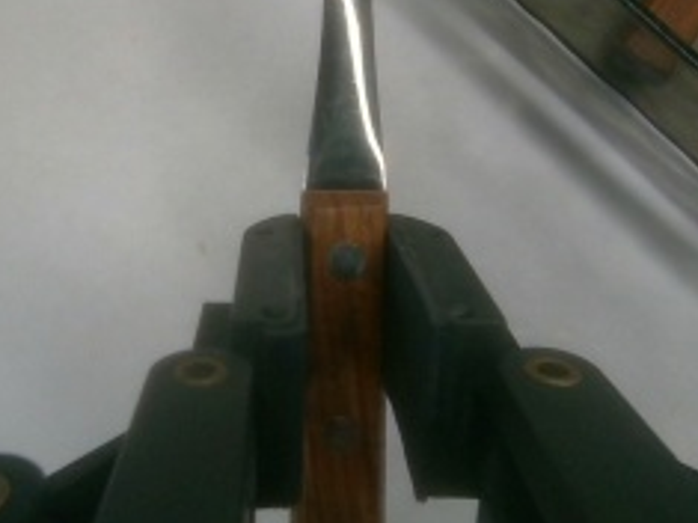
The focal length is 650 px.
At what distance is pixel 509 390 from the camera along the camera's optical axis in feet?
0.222

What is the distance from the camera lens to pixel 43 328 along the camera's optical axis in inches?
6.46

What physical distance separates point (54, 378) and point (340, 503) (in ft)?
0.353

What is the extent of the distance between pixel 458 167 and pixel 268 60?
6.0 centimetres

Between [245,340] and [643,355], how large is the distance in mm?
135

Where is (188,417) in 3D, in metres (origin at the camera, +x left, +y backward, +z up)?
(0.015, -0.060, -0.015)

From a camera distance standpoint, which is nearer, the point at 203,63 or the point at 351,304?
the point at 351,304

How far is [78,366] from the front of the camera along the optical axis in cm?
16.4

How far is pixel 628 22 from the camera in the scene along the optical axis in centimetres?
15.5

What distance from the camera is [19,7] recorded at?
0.172 meters

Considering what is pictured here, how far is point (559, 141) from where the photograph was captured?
0.584ft

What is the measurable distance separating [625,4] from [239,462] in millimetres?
143

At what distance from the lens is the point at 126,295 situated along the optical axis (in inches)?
6.55

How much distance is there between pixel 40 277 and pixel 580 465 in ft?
0.487

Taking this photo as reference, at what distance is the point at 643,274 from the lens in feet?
0.577

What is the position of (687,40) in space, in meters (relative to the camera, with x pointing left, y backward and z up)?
(-0.074, -0.147, 0.049)

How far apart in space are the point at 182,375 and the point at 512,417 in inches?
1.31

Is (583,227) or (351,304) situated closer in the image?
(351,304)

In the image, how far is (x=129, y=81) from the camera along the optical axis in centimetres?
17.2

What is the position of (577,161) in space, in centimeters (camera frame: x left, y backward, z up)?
(-6.1, -17.8, 2.7)

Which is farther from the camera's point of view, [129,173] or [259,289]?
[129,173]
